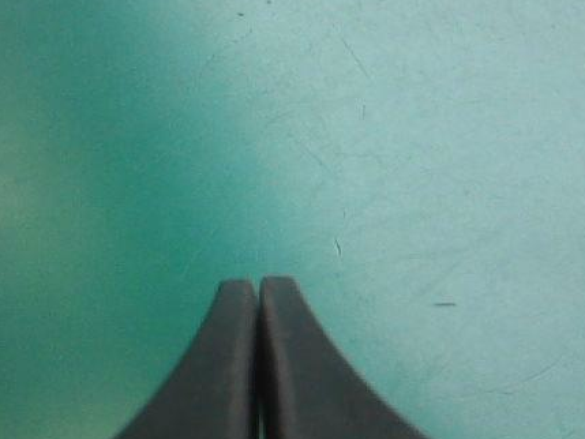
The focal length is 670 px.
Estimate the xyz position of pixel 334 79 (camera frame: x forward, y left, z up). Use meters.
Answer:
(0.335, -0.021, 0.070)

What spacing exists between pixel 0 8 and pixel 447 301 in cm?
29.5

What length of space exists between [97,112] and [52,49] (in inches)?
2.02

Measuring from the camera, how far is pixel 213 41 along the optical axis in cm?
35.1

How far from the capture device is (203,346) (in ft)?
0.308

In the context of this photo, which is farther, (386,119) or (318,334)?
(386,119)

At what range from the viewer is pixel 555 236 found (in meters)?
0.300

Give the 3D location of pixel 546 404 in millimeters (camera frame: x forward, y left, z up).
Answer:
(283, -99, -72)

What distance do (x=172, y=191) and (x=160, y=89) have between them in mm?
59

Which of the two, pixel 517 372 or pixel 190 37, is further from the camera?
pixel 190 37

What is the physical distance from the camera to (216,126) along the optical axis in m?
0.337

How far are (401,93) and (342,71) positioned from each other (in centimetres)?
3.1

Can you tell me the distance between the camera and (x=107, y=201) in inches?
13.16

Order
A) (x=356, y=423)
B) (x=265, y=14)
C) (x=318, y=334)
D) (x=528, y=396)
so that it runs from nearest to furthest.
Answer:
(x=356, y=423), (x=318, y=334), (x=528, y=396), (x=265, y=14)

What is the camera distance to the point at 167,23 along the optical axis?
0.359 meters

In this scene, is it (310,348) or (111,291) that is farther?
(111,291)

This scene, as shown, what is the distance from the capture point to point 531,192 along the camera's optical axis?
0.307 m

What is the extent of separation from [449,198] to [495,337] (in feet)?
0.204

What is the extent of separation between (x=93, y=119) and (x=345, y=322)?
0.167m

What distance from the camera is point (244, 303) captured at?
0.106 meters

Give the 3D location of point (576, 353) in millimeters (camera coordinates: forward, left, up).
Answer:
(287, -113, -53)

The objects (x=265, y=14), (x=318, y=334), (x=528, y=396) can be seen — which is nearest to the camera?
(x=318, y=334)

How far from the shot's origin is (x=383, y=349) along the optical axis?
297mm
